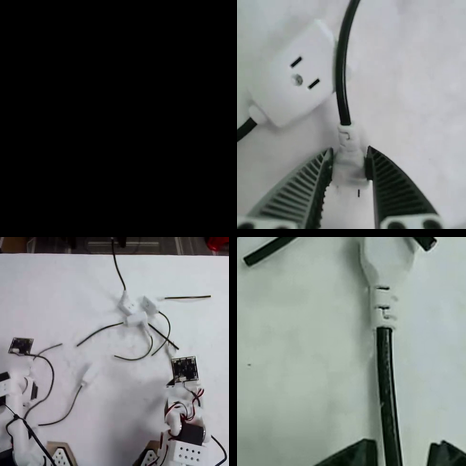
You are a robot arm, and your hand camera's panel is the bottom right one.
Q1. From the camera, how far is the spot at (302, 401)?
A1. 16.7 centimetres

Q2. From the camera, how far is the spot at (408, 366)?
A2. 17.7 centimetres

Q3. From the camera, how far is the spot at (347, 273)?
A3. 18.6 centimetres

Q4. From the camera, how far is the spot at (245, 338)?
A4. 17.2 centimetres

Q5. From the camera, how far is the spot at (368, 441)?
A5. 13.4 centimetres

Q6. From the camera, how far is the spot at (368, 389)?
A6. 17.2 centimetres

